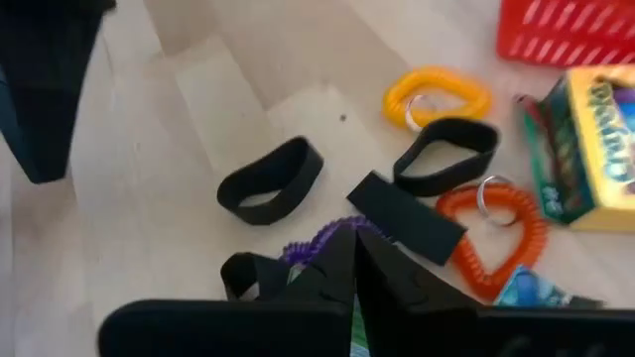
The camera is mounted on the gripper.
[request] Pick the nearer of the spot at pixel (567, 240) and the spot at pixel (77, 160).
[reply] the spot at pixel (567, 240)
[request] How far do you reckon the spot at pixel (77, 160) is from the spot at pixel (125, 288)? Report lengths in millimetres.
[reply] 112 millimeters
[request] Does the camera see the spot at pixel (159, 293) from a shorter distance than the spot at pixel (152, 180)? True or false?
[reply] true
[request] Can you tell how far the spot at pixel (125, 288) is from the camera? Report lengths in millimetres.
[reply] 172 millimeters
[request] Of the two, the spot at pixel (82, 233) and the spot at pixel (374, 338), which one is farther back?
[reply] the spot at pixel (82, 233)
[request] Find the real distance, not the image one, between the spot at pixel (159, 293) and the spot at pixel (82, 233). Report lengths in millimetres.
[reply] 72 millimeters
